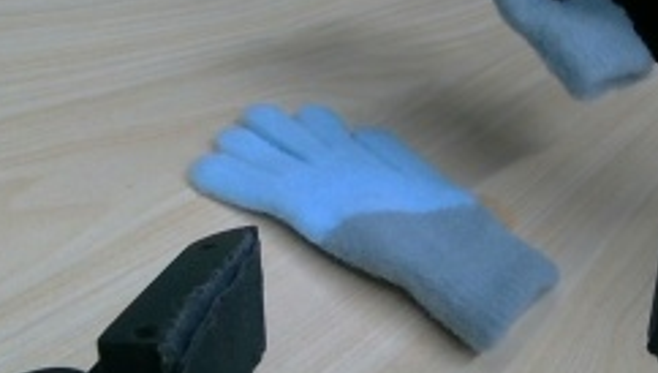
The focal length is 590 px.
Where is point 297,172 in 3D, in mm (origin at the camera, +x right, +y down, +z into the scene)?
(-11, -5, 223)

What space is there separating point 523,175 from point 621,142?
0.308 ft

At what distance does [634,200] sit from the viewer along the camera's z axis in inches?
11.14

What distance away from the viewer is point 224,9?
323mm

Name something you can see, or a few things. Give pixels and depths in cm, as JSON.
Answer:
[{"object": "flat glove", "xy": [376, 208], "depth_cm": 21.3}]

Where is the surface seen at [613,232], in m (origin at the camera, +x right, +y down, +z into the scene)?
(0.131, 0.021, 0.257)

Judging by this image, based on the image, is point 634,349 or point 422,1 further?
point 422,1

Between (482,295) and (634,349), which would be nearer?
(482,295)

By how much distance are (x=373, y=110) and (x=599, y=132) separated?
142 millimetres

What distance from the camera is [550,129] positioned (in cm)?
31.6

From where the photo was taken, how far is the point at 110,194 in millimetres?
207

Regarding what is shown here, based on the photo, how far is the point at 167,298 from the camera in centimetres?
7.7

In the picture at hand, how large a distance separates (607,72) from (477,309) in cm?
10.2

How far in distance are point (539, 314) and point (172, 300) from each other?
16.6 centimetres

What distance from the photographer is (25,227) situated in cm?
18.9

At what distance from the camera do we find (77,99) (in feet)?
0.79

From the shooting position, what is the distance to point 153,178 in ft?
0.71

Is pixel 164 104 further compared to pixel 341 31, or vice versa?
pixel 341 31
